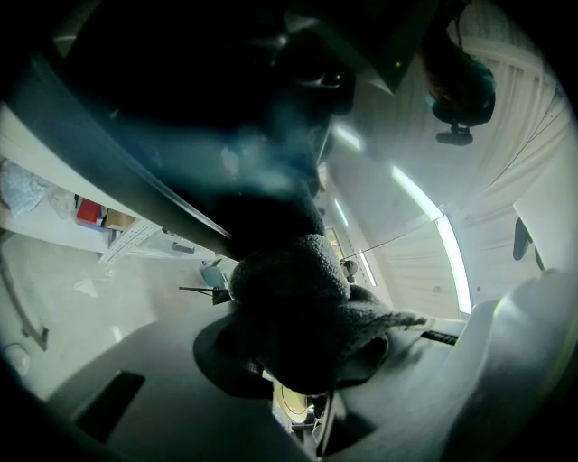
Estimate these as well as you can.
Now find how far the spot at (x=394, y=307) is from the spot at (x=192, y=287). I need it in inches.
About 153.3 in apart.

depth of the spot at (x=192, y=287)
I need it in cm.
Its depth is about 101.4 cm.

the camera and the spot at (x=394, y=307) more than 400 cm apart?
No.

